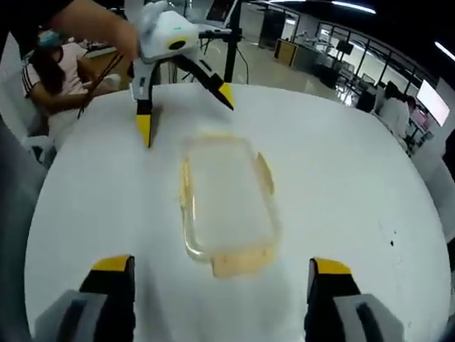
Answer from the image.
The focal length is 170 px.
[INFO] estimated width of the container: 11.5 centimetres
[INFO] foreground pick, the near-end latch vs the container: The near-end latch
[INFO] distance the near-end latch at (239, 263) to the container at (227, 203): 7.1 centimetres
